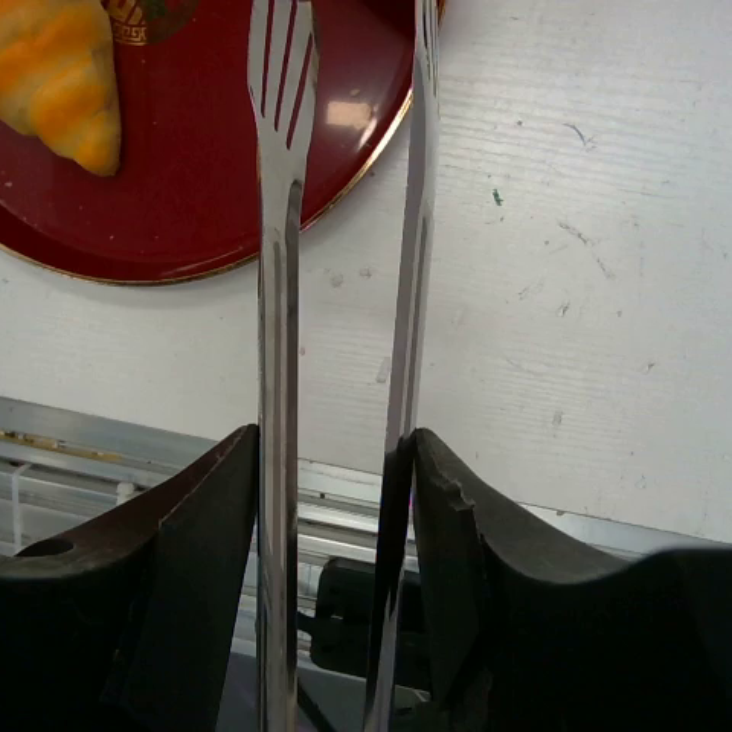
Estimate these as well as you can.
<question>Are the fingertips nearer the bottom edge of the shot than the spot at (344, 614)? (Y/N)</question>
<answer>N</answer>
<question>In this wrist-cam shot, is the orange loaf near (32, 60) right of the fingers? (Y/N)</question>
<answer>N</answer>
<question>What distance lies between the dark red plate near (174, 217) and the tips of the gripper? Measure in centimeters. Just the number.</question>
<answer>20.8</answer>
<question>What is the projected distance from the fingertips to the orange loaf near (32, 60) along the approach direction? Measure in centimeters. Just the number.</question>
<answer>18.8</answer>
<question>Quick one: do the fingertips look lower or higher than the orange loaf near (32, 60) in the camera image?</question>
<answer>lower</answer>
